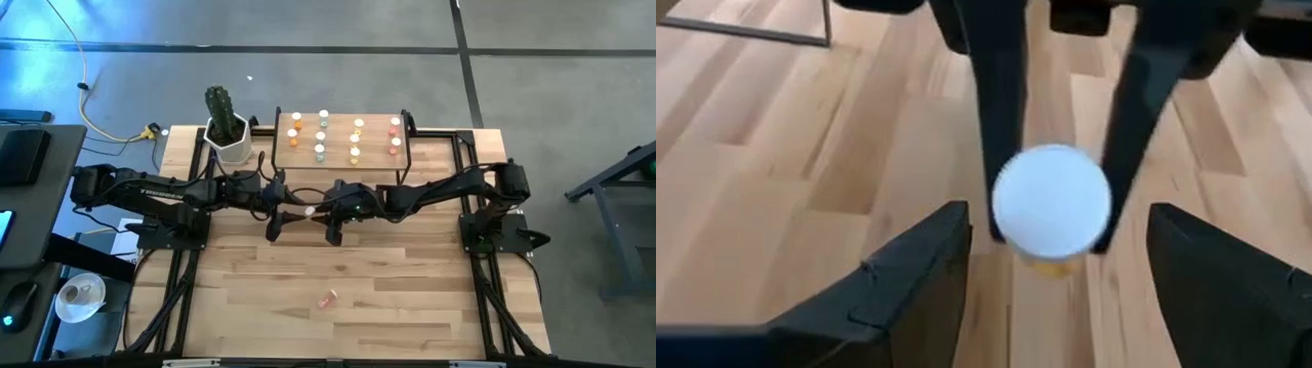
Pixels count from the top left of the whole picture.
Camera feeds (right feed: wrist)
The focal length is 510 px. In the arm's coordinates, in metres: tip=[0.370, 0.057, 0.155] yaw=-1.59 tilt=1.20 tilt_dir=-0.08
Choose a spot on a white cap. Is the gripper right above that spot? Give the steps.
White cap: at (1050, 198)
Spot straight below the gripper: (1068, 227)
Error right in the picture ≈ -0.006 m
Error up in the picture ≈ 0.000 m
Picture right, in the arm's axes = (cos(yaw), sin(yaw)) = (cos(-1.59), sin(-1.59)) = (-0.019, -1.000)
Picture up, in the arm's axes = (-sin(yaw), cos(yaw)) = (1.000, -0.019)
Move = error right × picture right + error up × picture up = -0.006 × (-0.019, -1.000) + 0.000 × (1.000, -0.019) = (0.000, 0.006) m
Goal = tip + move = (0.370, 0.057) + (0.000, 0.006) = (0.370, 0.063) m
Distance to move = √(0.000² + 0.006²) = 0.006 m
Lined up (within 0.02 m)? 0.006 < 0.02, so yes
